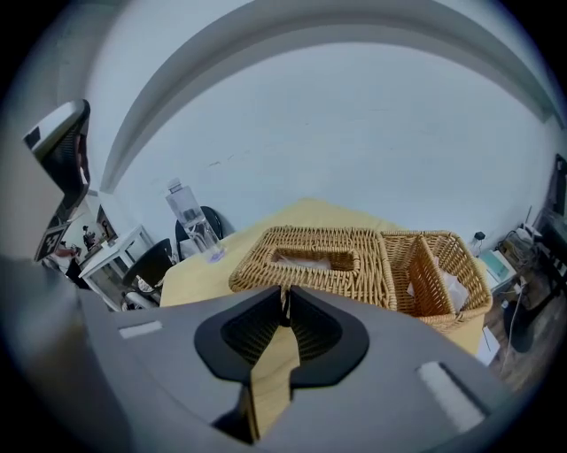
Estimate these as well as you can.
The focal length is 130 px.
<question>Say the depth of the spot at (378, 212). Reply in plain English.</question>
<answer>The photo places the spot at (378, 212) at a depth of 19.8 inches.</answer>
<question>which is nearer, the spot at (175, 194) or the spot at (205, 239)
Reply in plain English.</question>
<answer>Of the spot at (175, 194) and the spot at (205, 239), the camera is closer to the spot at (175, 194).</answer>
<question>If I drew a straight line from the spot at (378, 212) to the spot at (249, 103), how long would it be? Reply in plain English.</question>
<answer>The distance separating the spot at (378, 212) and the spot at (249, 103) is roughly 27.0 inches.</answer>
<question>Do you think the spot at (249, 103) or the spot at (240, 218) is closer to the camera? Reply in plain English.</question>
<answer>For the spot at (249, 103) versus the spot at (240, 218), closer to the camera is the spot at (249, 103).</answer>
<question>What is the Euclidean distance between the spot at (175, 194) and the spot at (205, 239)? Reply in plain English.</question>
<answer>The 3D distance between the spot at (175, 194) and the spot at (205, 239) comes to 5.1 inches.</answer>
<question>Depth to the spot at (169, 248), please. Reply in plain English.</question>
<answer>The spot at (169, 248) is at a depth of 36.2 inches.</answer>
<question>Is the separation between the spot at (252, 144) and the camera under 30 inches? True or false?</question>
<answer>True</answer>
